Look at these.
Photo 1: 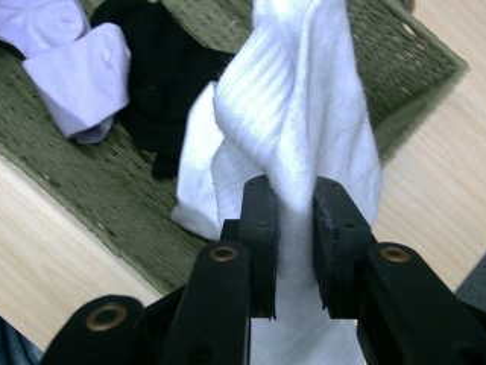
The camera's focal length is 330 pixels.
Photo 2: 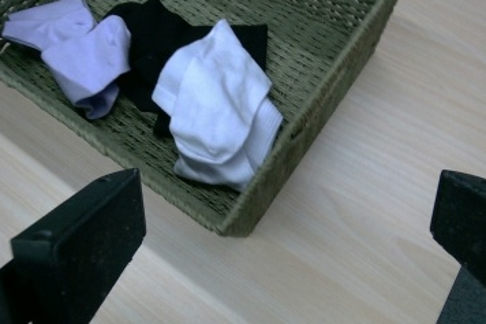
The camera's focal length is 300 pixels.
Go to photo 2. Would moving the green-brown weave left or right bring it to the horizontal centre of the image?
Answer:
left
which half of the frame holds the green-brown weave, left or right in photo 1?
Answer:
left
